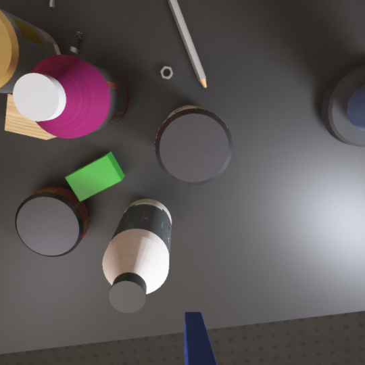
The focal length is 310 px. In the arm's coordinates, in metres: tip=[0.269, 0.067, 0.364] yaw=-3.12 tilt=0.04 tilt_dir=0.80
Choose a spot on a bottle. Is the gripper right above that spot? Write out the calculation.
Bottle: at (138, 254)
Spot straight below the gripper: (147, 156)
Offset right in the picture ≈ 0.004 m
Offset up in the picture ≈ -0.065 m
Picture right, in the arm's axes = (cos(yaw), sin(yaw)) = (cos(-3.12), sin(-3.12)) = (-1.000, -0.022)
Picture up, in the arm's axes = (-sin(yaw), cos(yaw)) = (0.022, -1.000)
Move = offset right × picture right + offset up × picture up = 0.004 × (-1.000, -0.022) + (-0.065) × (0.022, -1.000) = (-0.005, 0.065) m
New position = tip + move = (0.269, 0.067) + (-0.005, 0.065) = (0.264, 0.132) m
Distance to move = √((-0.005)² + 0.065²) = 0.065 m
Lined up (within 0.02 m)? 0.065 ≥ 0.02, so no
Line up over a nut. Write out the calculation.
Nut: at (171, 72)
Spot straight below the gripper: (147, 156)
Offset right in the picture ≈ 0.029 m
Offset up in the picture ≈ 0.098 m
Picture right, in the arm's axes = (cos(yaw), sin(yaw)) = (cos(-3.12), sin(-3.12)) = (-1.000, -0.022)
Picture up, in the arm's axes = (-sin(yaw), cos(yaw)) = (0.022, -1.000)
Move = offset right × picture right + offset up × picture up = 0.029 × (-1.000, -0.022) + 0.098 × (0.022, -1.000) = (-0.027, -0.099) m
New position = tip + move = (0.269, 0.067) + (-0.027, -0.099) = (0.242, -0.032) m
Distance to move = √((-0.027)² + (-0.099)²) = 0.103 m
Lined up to begin with (within 0.02 m)? 0.103 ≥ 0.02, so no
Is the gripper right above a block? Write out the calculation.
Block: at (95, 176)
Spot straight below the gripper: (147, 156)
Offset right in the picture ≈ -0.059 m
Offset up in the picture ≈ -0.020 m
Picture right, in the arm's axes = (cos(yaw), sin(yaw)) = (cos(-3.12), sin(-3.12)) = (-1.000, -0.022)
Picture up, in the arm's axes = (-sin(yaw), cos(yaw)) = (0.022, -1.000)
Move = offset right × picture right + offset up × picture up = -0.059 × (-1.000, -0.022) + (-0.020) × (0.022, -1.000) = (0.059, 0.021) m
New position = tip + move = (0.269, 0.067) + (0.059, 0.021) = (0.328, 0.088) m
Distance to move = √(0.059² + 0.021²) = 0.063 m
Lined up (within 0.02 m)? 0.063 ≥ 0.02, so no
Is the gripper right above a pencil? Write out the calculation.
Pencil: at (188, 42)
Spot straight below the gripper: (147, 156)
Offset right in the picture ≈ 0.048 m
Offset up in the picture ≈ 0.130 m
Picture right, in the arm's axes = (cos(yaw), sin(yaw)) = (cos(-3.12), sin(-3.12)) = (-1.000, -0.022)
Picture up, in the arm's axes = (-sin(yaw), cos(yaw)) = (0.022, -1.000)
Move = offset right × picture right + offset up × picture up = 0.048 × (-1.000, -0.022) + 0.130 × (0.022, -1.000) = (-0.045, -0.131) m
New position = tip + move = (0.269, 0.067) + (-0.045, -0.131) = (0.224, -0.064) m
Distance to move = √((-0.045)² + (-0.131)²) = 0.139 m
Lined up (within 0.02 m)? 0.139 ≥ 0.02, so no
